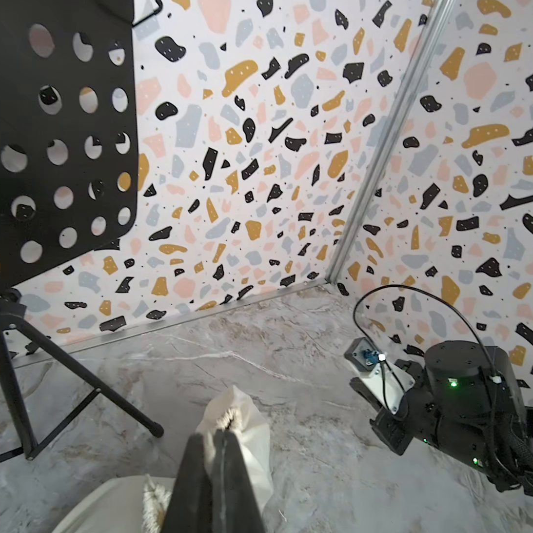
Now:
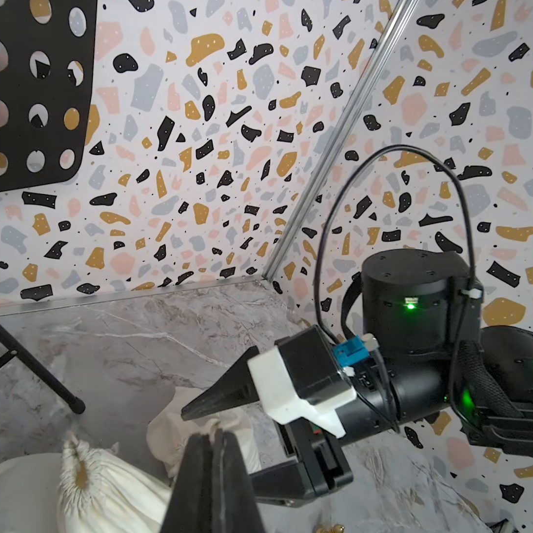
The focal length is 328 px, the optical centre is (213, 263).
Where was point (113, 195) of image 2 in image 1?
[168, 229]
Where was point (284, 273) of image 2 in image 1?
[348, 274]
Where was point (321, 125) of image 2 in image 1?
[371, 118]
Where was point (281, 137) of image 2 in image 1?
[328, 139]
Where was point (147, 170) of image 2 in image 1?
[196, 200]
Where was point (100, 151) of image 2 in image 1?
[152, 193]
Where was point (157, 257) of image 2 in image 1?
[216, 277]
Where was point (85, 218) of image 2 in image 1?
[146, 253]
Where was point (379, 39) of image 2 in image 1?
[428, 14]
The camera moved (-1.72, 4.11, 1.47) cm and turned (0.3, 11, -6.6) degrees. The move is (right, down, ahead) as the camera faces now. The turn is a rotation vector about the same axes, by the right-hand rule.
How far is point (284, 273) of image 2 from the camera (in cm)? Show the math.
Same point in image 1: (348, 274)
Lens distortion: small
With the camera's turn undone = (348, 274) rotated by (-0.3, -11, 6.6) degrees = (277, 286)
Disparity in y = 286 − 273 = 13 px
Pixels from centre = 286 − 263 = 23 px
Depth = (focal length × move down − pixels from centre × move ahead) ÷ disparity = (328 × 4.11 − 23 × 1.47) ÷ 13 = (1348.08 − 33.81) ÷ 13 = 1314.27 ÷ 13 = 101.1 cm
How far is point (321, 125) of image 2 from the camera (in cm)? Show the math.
Same point in image 1: (371, 118)
Lens distortion: small, but non-square pixels can throw off triangulation
Depth ≈ 80.2 cm
